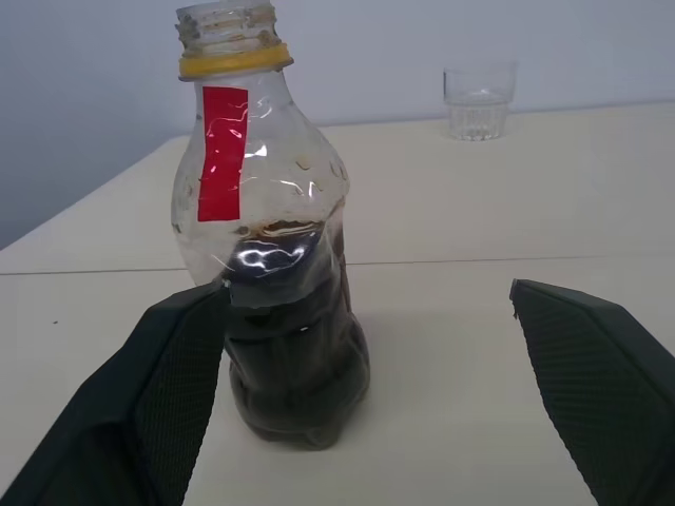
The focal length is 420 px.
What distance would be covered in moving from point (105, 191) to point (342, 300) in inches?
16.54

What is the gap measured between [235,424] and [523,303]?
0.463 ft

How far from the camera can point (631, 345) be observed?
0.215 feet

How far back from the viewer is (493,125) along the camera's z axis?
0.48 metres

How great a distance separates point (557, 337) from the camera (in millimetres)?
83

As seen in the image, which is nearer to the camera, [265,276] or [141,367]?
[141,367]

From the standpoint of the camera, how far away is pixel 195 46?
10.6 cm

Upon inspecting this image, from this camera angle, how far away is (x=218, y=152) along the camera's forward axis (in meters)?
0.12

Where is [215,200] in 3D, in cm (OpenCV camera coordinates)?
(-3.5, -1.6, 12.0)

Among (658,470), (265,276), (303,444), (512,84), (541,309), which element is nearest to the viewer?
(658,470)

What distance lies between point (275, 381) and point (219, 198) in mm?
70

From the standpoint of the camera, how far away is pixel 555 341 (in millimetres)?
84

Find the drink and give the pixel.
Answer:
(290, 358)

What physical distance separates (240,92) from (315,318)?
0.08m

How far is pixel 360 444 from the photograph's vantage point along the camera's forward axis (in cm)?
17.2

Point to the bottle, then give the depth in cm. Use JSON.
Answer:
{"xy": [272, 274], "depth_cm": 12.5}

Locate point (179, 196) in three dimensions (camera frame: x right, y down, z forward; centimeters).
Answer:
(-4.9, -1.9, 12.8)

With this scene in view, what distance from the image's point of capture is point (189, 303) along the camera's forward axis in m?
0.08

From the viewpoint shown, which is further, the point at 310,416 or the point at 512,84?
the point at 512,84
